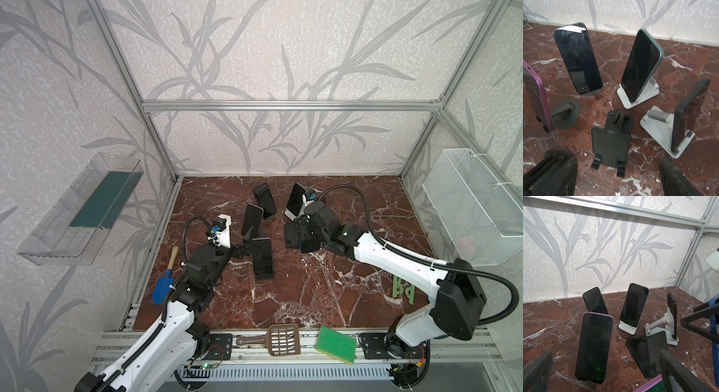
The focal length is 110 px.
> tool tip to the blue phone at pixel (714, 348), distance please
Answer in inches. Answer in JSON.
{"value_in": 8.2}
